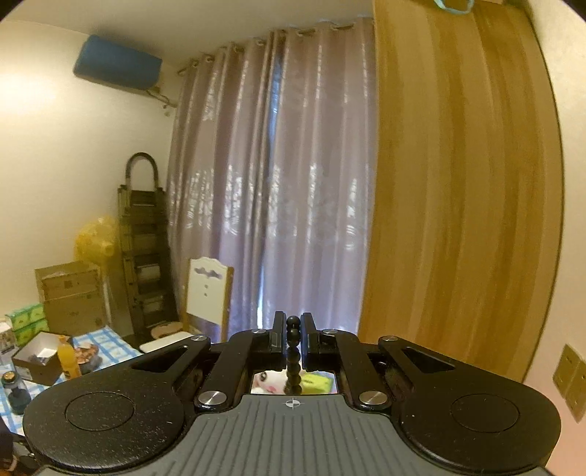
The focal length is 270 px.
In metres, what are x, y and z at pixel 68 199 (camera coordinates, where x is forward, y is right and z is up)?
(1.453, -1.611, 0.383)

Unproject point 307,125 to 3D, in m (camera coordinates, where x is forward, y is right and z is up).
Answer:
(1.597, 0.093, 0.806)

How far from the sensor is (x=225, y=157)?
74.51 inches

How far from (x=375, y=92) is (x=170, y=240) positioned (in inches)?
77.96

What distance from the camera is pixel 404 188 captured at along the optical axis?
0.596m

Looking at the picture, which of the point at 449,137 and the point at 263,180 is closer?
the point at 449,137

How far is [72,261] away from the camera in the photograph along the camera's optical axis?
1.391 metres

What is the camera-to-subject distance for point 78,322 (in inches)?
48.08

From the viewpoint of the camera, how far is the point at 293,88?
1.621 m

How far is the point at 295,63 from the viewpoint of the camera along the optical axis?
160.7 centimetres

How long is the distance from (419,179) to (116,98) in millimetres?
2349

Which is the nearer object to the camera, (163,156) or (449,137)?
(449,137)

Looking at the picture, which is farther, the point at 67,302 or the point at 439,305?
the point at 67,302

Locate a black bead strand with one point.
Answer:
(293, 352)

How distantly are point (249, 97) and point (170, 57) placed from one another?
3.603ft

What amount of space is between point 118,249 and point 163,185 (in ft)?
2.475

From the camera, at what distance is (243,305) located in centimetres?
184.6

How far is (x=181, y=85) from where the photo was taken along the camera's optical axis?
221.5 centimetres
